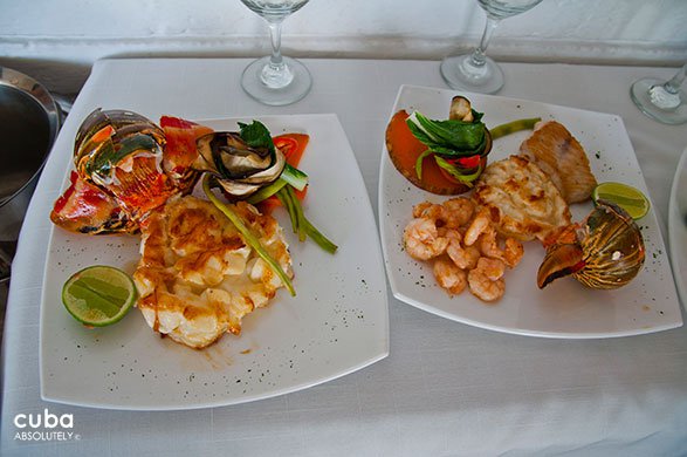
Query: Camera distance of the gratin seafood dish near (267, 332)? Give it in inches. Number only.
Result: 22.5
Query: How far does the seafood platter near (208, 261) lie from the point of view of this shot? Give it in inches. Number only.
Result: 22.3
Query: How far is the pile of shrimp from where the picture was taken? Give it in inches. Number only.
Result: 24.5
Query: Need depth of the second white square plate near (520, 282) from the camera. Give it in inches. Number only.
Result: 24.5
